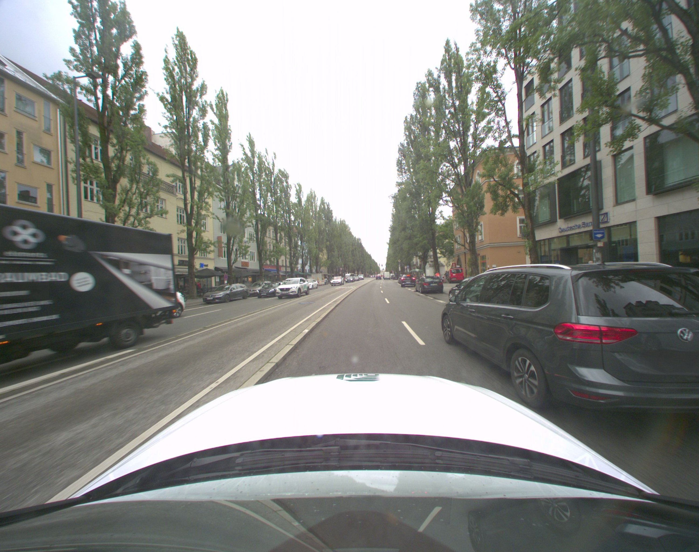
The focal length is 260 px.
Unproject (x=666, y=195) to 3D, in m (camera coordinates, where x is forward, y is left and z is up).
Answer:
(13.57, -16.20, 4.03)

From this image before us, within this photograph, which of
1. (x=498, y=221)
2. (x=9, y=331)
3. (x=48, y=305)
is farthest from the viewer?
(x=498, y=221)

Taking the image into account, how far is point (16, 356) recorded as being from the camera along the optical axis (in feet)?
16.6

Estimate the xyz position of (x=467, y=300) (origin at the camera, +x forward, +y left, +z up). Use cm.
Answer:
(491, -212, -48)

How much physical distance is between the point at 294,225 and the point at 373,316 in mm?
46652

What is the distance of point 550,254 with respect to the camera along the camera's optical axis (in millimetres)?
21723

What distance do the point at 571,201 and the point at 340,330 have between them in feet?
88.0

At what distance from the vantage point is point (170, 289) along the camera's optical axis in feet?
27.1

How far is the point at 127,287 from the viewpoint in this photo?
22.7 feet

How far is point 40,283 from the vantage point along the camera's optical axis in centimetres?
512

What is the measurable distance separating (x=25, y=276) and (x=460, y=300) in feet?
26.8

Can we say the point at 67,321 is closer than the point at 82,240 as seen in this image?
Yes

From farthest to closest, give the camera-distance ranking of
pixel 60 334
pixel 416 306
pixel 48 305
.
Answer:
pixel 416 306
pixel 60 334
pixel 48 305

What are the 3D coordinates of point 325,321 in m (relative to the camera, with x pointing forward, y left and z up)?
(8.88, 0.97, -1.56)

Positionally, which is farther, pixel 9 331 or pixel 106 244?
pixel 106 244

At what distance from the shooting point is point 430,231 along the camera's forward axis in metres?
37.7

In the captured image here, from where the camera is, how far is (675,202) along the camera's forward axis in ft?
43.1

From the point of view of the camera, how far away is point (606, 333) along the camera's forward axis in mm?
2217

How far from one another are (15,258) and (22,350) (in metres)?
1.86

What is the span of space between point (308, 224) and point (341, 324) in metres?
55.7

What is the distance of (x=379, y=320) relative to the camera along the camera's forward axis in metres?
8.85

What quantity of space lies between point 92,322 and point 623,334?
9.02 metres
